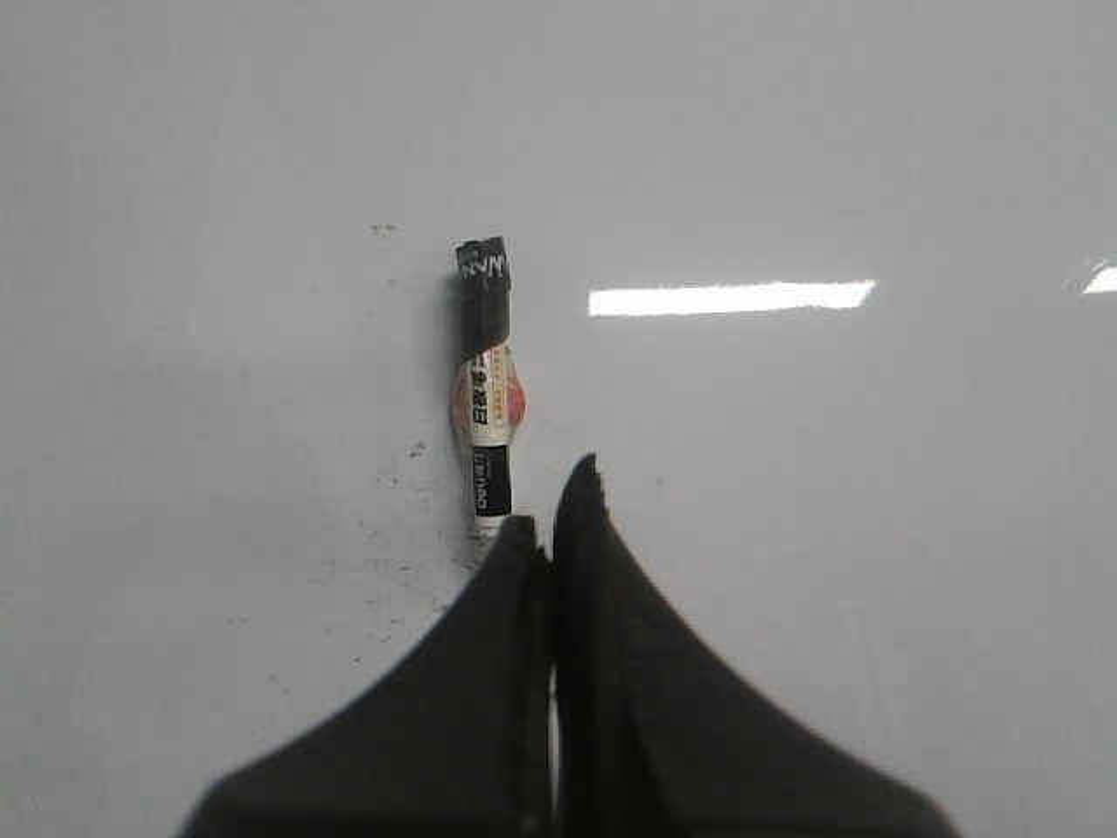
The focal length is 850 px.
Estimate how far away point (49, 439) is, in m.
0.348
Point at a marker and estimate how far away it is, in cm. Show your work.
Position in the image: (486, 400)
Edges: (488, 240), (488, 535)
Size in the image = 535 - 240 = 295 px
True size ≈ 11.3 cm
Distance from the camera = focal length · true size / size in the image = 850 · 11.3 / 295 = 32.6 cm
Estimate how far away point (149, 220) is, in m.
0.341
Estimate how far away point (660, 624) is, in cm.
9.0
